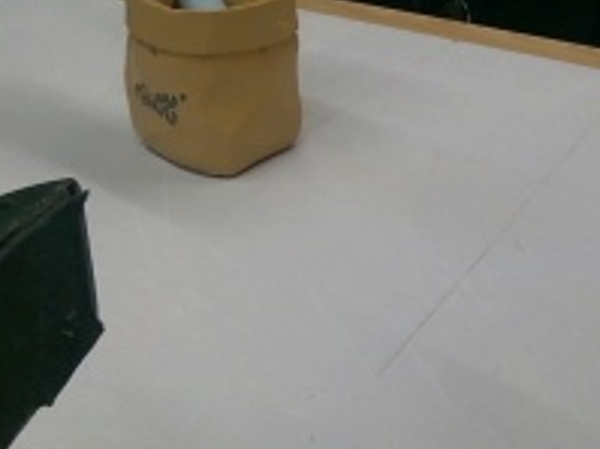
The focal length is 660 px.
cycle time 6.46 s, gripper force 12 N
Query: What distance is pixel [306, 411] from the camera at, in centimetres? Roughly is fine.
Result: around 19 cm
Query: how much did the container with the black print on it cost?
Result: Can't tell from the photo.
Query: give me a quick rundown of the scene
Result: A tan, bag-shaped container with dark lettering stands on a white surface near the top of the view, with something pale inside it. A dark green object, probably part of the gripper, comes in from the left edge. The white surface has a few faint lines and marks, and a wood-coloured edge runs along the top right.
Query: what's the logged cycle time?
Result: The logged cycle time is 6.46 s.
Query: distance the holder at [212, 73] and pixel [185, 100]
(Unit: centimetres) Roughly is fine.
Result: around 2 cm
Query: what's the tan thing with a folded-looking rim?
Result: It looks like a small pot or holder shaped like a rolled-top paper bag.
